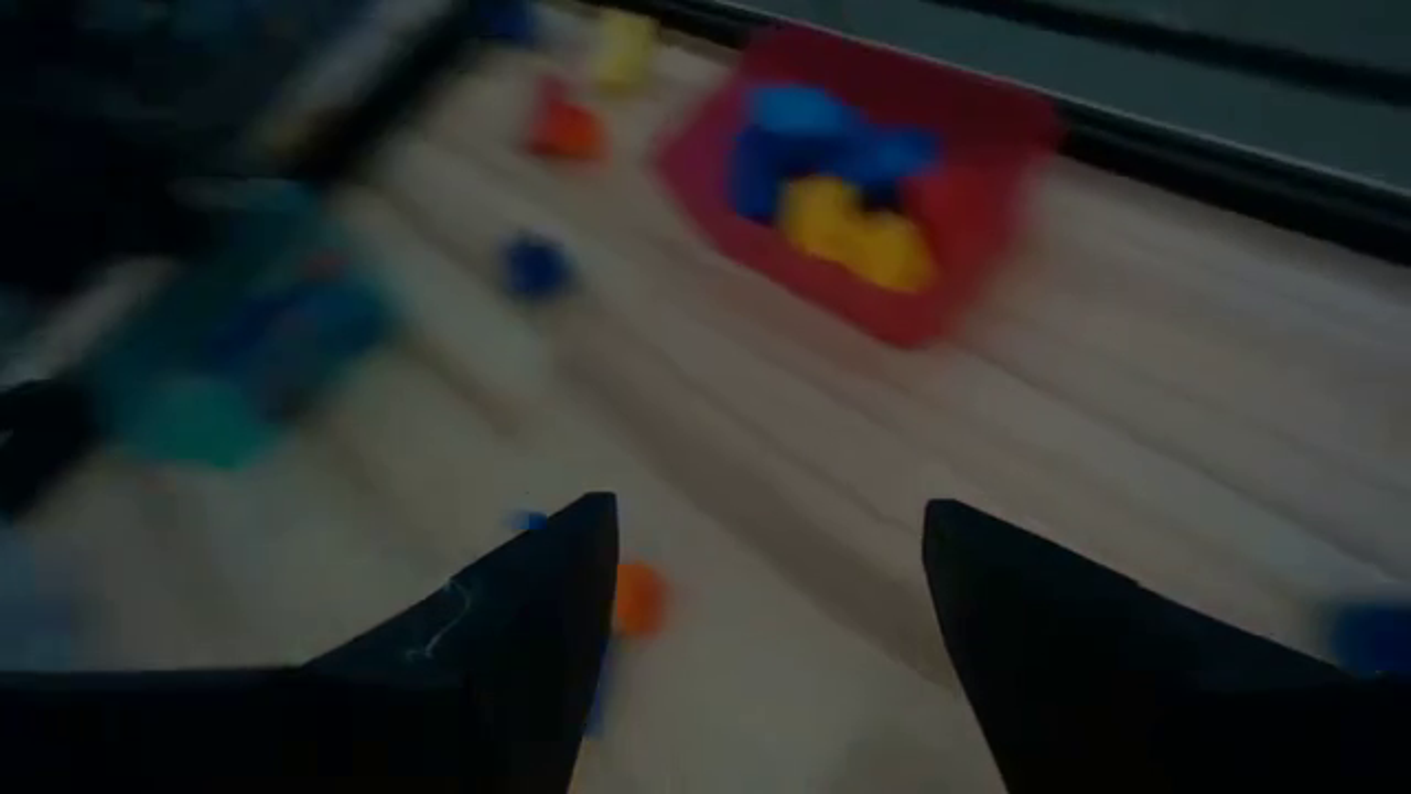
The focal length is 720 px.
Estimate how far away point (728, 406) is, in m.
0.39
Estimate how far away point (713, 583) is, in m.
0.35
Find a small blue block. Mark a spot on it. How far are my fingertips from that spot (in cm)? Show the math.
Where the fingertips would meet: at (780, 522), depth ≈ 10.9 cm
Small blue block: at (536, 263), depth ≈ 45.4 cm
Forward = object depth − fingertip depth = 45.4 − 10.9 = 34.5 cm
Right of the fingertips ≈ -12.1 cm
Down from the fingertips ≈ -10.6 cm
Straight-line distance = √(forward² + right² + down²) = √(34.5² + (-12.1)² + (-10.6)²) = 38.1 cm
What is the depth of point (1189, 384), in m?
0.32
